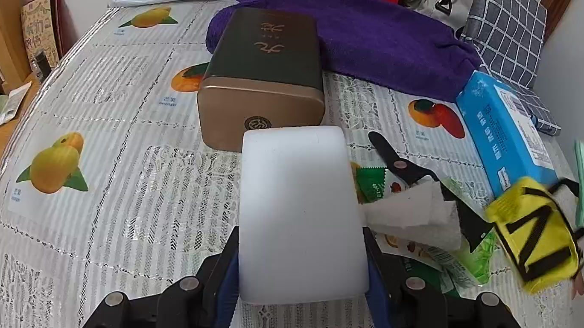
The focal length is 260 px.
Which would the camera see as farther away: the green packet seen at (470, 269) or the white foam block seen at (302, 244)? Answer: The green packet sits farther back.
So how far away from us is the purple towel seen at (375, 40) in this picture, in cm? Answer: That's 32.8 centimeters.
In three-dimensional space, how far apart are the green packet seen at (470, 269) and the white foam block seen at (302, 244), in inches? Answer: 5.1 inches or so.
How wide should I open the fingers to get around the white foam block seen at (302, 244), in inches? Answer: 1.9 inches wide.
